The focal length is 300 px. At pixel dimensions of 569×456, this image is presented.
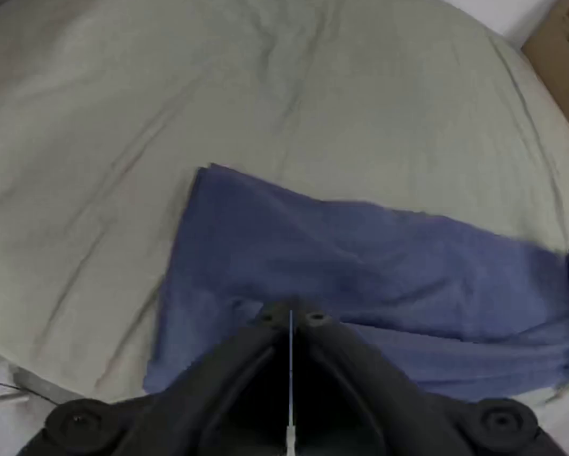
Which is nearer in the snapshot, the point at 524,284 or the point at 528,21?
the point at 524,284

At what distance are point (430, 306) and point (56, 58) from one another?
1.502 feet

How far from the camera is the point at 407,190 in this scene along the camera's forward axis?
294 millimetres

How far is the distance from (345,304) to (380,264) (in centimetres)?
4.5

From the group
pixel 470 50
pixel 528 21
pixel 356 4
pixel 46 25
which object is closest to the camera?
pixel 46 25

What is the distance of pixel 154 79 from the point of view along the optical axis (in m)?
0.265

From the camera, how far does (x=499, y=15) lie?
78.4 cm

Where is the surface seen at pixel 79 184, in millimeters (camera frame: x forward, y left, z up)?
(201, 159, 28)

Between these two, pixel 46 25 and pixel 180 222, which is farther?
pixel 46 25

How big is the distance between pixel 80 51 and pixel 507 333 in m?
0.553

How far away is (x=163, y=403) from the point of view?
0.058 meters

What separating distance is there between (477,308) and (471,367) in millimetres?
60

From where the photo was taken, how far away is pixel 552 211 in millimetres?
374

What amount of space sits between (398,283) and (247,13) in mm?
403

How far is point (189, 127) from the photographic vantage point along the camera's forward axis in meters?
0.253

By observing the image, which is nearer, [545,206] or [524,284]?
[524,284]

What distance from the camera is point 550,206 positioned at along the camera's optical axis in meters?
0.378

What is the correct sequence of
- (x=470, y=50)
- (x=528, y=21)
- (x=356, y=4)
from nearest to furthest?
(x=356, y=4) < (x=470, y=50) < (x=528, y=21)

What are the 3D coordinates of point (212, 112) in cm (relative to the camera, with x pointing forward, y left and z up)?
(26.7, 6.9, 10.7)

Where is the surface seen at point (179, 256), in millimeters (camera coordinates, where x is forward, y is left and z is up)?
(202, 72, -21)

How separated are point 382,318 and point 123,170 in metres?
0.234

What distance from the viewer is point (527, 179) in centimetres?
38.5

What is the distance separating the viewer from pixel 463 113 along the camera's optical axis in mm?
404
